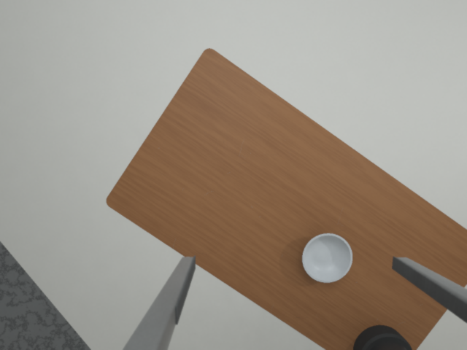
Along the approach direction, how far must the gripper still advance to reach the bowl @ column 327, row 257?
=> ~8.4 inches.
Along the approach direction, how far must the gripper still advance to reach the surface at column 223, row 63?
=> ~9.2 inches.
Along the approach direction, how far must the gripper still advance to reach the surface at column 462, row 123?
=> ~9.1 inches.
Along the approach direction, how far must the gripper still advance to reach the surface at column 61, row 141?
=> ~8.9 inches.
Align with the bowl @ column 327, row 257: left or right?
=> Right.
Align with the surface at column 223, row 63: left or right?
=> Left.
